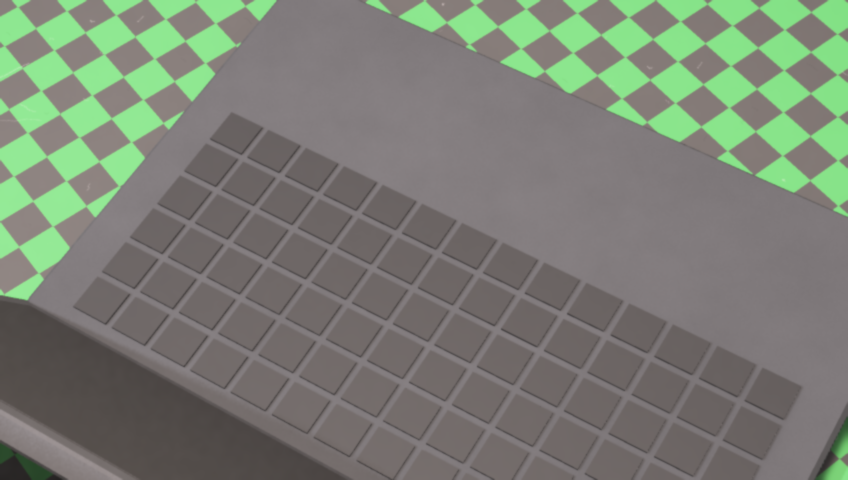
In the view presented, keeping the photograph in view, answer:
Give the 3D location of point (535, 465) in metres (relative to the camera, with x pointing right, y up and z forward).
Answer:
(0.041, -0.084, 0.613)

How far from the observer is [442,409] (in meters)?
0.63

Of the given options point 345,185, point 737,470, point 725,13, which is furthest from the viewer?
point 725,13

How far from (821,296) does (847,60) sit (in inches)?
5.18

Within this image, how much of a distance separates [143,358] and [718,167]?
24.7 centimetres

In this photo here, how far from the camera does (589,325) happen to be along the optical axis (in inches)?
25.42

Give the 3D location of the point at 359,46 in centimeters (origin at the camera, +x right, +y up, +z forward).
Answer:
(-2.8, 8.5, 72.5)

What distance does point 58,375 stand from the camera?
535 millimetres

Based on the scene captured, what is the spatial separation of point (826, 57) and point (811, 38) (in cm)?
1.2

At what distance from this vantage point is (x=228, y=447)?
0.55 m

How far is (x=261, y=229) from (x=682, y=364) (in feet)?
0.58

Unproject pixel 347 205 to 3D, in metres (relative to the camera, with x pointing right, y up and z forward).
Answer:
(-0.031, 0.014, 0.678)

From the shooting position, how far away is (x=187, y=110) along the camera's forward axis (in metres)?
0.71

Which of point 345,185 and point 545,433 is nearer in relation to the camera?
point 545,433

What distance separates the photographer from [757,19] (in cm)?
74.2

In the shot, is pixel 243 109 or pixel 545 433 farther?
pixel 243 109

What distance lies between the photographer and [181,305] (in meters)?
0.66

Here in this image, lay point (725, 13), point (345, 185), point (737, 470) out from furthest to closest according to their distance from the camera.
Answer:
point (725, 13) > point (345, 185) > point (737, 470)

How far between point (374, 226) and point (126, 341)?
109 mm

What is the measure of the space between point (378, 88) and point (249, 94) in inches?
2.19

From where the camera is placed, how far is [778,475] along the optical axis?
609mm

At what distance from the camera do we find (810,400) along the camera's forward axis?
0.62 meters
